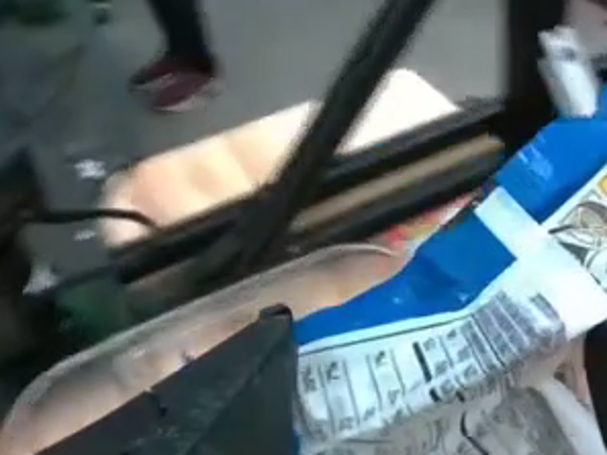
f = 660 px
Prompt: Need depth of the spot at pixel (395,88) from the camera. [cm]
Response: The spot at pixel (395,88) sits about 50 centimeters away.

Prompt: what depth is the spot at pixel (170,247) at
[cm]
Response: 36 centimeters from the camera.

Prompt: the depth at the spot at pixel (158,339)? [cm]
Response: Depth: 35 centimeters.

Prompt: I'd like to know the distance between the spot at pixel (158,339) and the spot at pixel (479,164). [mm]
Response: Roughly 224 millimeters.

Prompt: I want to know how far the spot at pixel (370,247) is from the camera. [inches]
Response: 15 inches, roughly.

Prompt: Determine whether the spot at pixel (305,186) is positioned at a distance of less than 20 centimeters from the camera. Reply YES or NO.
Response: NO

